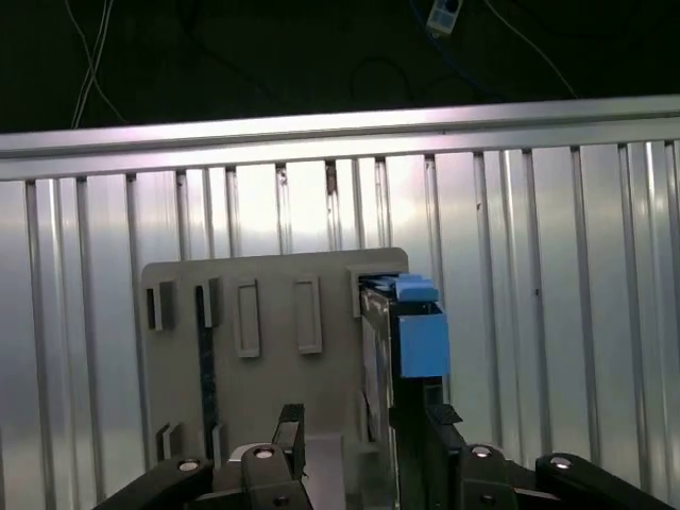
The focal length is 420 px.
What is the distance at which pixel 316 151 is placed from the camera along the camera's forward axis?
0.336 m

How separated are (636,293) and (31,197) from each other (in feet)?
1.617

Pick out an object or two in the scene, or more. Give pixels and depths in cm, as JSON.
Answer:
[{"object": "blue rail", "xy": [421, 346], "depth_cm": 17.6}]

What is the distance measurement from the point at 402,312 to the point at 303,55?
3.793 ft

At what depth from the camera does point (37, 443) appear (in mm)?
331

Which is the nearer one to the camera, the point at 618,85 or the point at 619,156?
the point at 619,156

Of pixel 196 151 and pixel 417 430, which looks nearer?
pixel 417 430

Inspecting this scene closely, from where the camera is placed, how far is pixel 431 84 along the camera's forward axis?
1170 mm

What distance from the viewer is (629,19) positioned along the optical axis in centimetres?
118.0

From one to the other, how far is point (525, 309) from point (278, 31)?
1113 millimetres

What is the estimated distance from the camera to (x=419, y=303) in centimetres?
17.7

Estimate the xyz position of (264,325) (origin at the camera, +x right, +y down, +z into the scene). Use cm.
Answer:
(-5.6, 5.1, 32.4)

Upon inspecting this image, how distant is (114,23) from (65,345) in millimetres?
1181

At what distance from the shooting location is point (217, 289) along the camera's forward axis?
0.320m

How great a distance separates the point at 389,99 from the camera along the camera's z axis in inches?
46.04

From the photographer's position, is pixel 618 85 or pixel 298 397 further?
pixel 618 85

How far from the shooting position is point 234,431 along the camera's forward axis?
32.4 centimetres

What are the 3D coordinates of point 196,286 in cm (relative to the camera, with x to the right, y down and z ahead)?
(-10.1, 1.9, 30.0)
